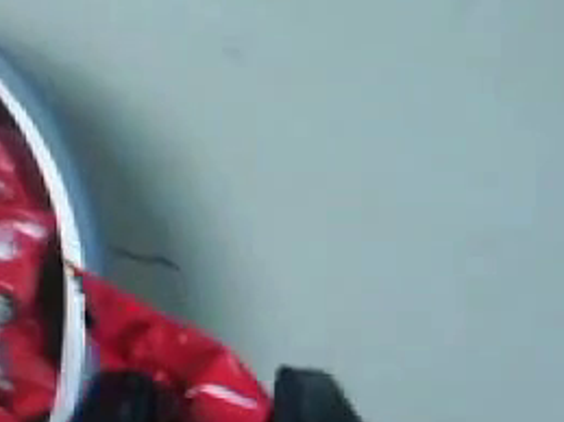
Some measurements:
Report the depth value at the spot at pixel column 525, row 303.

0.327 m.

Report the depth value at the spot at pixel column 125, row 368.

0.116 m.

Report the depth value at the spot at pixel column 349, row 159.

0.334 m.

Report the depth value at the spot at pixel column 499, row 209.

0.335 m.

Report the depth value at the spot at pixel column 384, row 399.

0.312 m.

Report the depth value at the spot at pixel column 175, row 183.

0.324 m.

